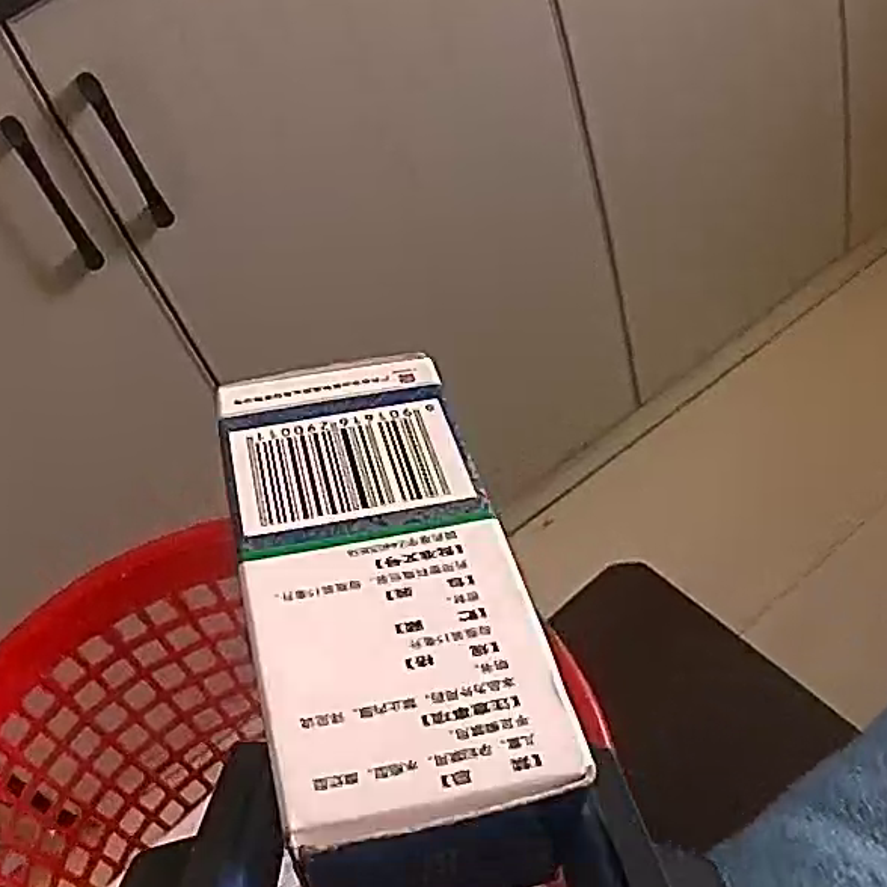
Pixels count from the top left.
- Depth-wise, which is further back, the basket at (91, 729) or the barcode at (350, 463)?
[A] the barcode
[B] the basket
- B
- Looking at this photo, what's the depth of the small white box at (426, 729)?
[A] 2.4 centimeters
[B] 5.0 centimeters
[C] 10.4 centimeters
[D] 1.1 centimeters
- C
